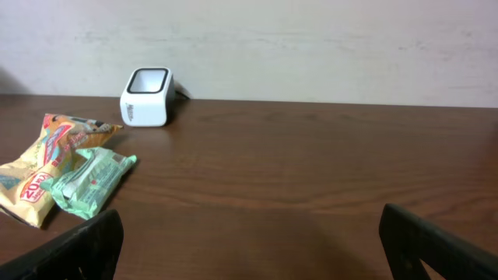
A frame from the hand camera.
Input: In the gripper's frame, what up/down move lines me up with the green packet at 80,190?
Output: Down 10.9 cm.
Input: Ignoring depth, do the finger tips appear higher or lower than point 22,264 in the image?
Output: Higher.
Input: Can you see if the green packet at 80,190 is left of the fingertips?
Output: Yep.
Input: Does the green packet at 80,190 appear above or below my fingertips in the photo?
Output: Above.
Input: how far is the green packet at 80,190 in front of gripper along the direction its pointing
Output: Roughly 17.4 cm.
